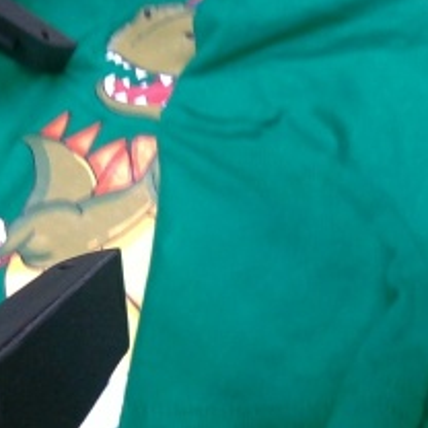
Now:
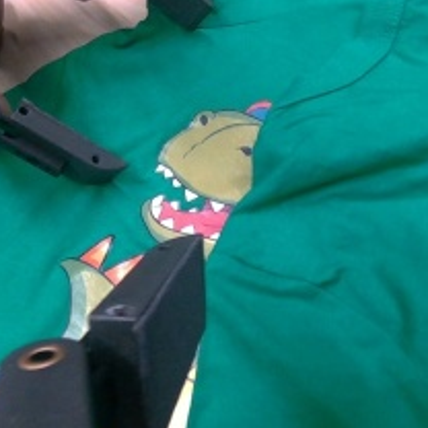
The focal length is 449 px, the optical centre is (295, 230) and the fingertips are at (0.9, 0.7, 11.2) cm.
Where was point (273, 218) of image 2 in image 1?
[217, 78]
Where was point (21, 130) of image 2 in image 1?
out of view
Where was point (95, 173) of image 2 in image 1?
[47, 52]
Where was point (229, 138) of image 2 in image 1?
[172, 28]
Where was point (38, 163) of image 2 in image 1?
out of view
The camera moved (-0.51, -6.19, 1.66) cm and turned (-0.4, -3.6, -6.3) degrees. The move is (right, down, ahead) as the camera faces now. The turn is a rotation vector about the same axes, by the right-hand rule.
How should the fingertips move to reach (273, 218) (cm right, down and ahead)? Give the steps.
Match in image 1: (217, 78)
Lens distortion: small
With the camera's turn undone = (217, 78) rotated by (0.4, 3.6, 6.3) degrees = (263, 70)
Shift in y = 70 − 218 = -148 px
Pixels from centre = 70 − 230 = -160 px
Depth = (focal length × move down − pixels from centre × move ahead) / shift = (449 × (-6.19) − (-160) × 1.66) / (-148) = (-2779.31 − (-265.6)) / (-148) = -2513.71 / (-148) = 17.0 cm
Right of the camera = (x − centre x) × depth / focal length = (273 − 295) × 17.0 / 449 = -0.8 cm
Down from the camera = (y − centre y) × depth / focal length = (218 − 230) × 17.0 / 449 = -0.5 cm
From the fingertips = (right, down, depth) − fingertips = (-0.8, -0.5, 17.0) − (0.9, 0.7, 11.2) = (-1.7, -1.2, 5.8) cm
Between the fingers? no
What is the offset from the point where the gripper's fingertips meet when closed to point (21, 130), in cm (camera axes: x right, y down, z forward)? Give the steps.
Match in image 1: out of view, so can't triangulate
Depth ≈ 15.2 cm
Right of the camera = (x − centre x) × depth / focal length = (21 − 295) × 15.2 / 449 = -9.3 cm
Down from the camera = (y − centre y) × depth / focal length = (130 − 230) × 15.2 / 449 = -3.4 cm
From the fingertips = (right, down, depth) − fingertips = (-9.3, -3.4, 15.2) − (0.9, 0.7, 11.2) = (-10.2, -4.1, 4.0) cm
Between the fingers? no
